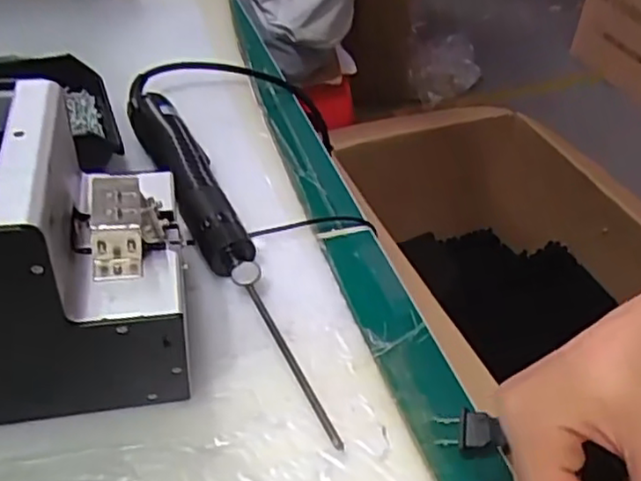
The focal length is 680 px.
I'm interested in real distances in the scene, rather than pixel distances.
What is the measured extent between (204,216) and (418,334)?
168 millimetres

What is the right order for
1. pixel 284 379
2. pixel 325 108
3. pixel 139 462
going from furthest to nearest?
pixel 325 108 > pixel 284 379 > pixel 139 462

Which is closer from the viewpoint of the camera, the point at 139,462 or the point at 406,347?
the point at 139,462

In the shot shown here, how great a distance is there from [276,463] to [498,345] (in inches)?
44.26

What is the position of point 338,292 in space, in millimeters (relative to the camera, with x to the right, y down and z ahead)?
(13, 36, 468)

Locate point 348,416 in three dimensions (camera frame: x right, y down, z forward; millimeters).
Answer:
(16, 103, 395)

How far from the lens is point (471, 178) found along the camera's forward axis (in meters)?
1.336

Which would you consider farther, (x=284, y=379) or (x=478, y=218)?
(x=478, y=218)

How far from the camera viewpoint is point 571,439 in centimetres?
21.4

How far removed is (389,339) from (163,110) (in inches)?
10.46

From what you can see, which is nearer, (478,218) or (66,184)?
(66,184)

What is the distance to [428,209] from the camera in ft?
4.514

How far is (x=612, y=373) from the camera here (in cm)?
21.5

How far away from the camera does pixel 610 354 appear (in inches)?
8.70

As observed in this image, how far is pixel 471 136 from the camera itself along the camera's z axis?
1.253 meters

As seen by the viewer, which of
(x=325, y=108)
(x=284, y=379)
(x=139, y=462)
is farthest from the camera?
(x=325, y=108)

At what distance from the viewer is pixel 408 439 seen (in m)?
0.383

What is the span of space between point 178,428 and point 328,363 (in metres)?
0.098

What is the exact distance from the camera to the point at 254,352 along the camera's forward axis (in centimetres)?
42.8

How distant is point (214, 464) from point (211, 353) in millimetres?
73

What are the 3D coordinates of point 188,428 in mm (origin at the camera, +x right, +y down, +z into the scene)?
(-74, 106, 385)

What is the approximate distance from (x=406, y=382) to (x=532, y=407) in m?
0.211

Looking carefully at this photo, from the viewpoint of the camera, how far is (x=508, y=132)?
1.267m
